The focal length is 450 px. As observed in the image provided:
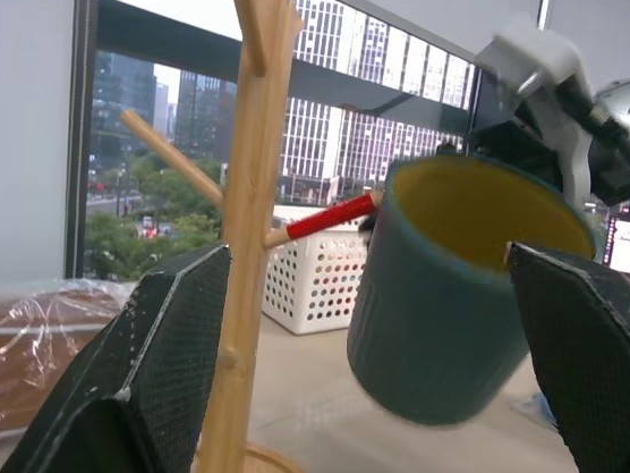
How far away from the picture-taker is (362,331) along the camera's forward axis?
21.1 centimetres

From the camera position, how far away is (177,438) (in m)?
0.069

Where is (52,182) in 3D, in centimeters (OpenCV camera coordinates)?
(-41.0, -8.5, 70.4)

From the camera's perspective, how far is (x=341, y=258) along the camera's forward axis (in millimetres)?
585

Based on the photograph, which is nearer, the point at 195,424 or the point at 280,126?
the point at 195,424

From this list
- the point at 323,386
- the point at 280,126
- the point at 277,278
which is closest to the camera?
the point at 280,126

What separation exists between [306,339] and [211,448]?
0.329 metres

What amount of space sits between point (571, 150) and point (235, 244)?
164mm

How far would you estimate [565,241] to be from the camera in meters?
0.178

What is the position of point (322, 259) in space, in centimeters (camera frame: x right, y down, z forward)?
(1.0, 2.9, 56.7)

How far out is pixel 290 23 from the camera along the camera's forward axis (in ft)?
0.675

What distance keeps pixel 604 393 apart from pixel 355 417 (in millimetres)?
371

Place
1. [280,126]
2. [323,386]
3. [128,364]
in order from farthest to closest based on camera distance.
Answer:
[323,386]
[280,126]
[128,364]

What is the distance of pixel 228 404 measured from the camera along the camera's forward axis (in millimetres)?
245

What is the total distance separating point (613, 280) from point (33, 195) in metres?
0.783

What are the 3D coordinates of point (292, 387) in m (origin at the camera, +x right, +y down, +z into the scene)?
(-0.022, 0.152, 0.452)

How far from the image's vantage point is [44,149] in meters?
0.681

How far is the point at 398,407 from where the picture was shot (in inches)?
8.16

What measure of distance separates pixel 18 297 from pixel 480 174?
0.328 m

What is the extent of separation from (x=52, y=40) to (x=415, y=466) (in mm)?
726

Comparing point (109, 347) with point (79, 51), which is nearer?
point (109, 347)

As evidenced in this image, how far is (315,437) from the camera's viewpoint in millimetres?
373

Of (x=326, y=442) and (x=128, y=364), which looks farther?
(x=326, y=442)
